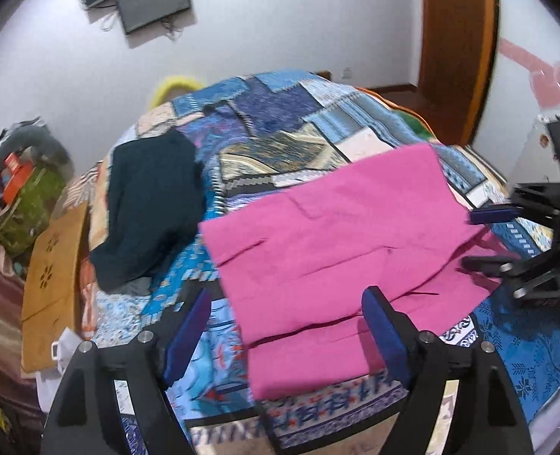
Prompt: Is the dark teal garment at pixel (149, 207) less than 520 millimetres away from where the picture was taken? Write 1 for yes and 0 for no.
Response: 1

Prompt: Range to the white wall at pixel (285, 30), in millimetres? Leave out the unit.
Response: 1121

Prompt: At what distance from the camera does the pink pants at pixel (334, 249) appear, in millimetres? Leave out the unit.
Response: 193

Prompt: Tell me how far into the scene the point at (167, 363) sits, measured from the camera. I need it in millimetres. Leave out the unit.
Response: 62

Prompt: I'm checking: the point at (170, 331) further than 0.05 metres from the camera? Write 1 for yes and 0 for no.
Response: 1

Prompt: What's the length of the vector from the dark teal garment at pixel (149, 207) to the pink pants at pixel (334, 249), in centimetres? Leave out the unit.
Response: 30.6

